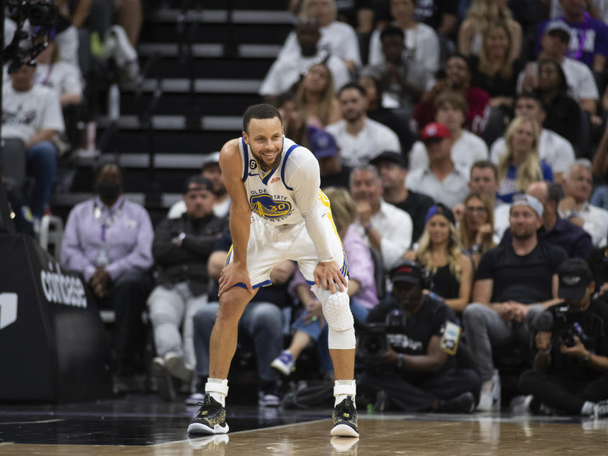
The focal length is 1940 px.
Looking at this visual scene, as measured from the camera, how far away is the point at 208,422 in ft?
33.5

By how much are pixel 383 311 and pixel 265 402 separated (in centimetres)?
119

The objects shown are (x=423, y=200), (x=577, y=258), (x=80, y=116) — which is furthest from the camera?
(x=80, y=116)

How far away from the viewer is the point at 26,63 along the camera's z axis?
15.0 metres

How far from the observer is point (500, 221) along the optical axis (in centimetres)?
1804

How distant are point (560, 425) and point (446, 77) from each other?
9.36 metres

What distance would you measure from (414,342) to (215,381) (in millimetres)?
5068

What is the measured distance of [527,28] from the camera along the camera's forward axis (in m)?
24.8

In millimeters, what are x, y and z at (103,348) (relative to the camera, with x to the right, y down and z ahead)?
(-1644, 991, 15944)

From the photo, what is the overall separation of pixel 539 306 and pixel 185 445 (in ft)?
21.9

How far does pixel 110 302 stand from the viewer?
17929 millimetres

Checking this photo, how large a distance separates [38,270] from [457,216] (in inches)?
207

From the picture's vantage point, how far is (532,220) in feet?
52.2

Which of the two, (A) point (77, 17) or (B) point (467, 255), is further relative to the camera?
(A) point (77, 17)

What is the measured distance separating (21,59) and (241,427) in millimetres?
4647

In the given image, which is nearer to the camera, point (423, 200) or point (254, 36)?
point (423, 200)

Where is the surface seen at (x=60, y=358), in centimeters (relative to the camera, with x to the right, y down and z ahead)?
(-175, 94, 1392)

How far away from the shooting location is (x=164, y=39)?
991 inches

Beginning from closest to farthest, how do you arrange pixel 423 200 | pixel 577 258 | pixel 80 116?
1. pixel 577 258
2. pixel 423 200
3. pixel 80 116

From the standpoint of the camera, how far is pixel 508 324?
618 inches

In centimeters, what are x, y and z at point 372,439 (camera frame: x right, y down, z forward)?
(35, 110, 1005)

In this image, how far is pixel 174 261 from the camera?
17.3 m

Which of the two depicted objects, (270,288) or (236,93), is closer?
(270,288)
